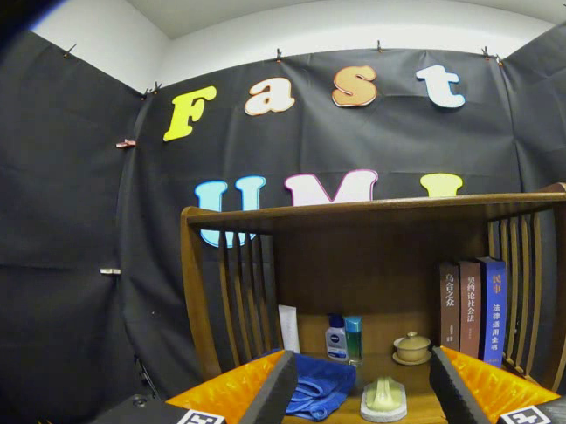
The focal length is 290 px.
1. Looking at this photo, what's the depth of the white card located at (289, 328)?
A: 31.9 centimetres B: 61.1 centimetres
B
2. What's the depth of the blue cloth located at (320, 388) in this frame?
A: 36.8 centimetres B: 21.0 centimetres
A
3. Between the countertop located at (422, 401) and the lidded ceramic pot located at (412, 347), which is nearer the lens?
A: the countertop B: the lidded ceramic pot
A
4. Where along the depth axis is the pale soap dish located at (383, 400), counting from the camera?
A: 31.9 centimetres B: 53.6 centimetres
A
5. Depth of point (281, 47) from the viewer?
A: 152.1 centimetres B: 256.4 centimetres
A
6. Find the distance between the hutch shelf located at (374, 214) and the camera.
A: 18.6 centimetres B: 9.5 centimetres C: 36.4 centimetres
C
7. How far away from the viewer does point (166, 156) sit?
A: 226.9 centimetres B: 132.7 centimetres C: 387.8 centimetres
B
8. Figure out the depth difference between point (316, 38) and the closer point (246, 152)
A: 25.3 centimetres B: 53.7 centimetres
A
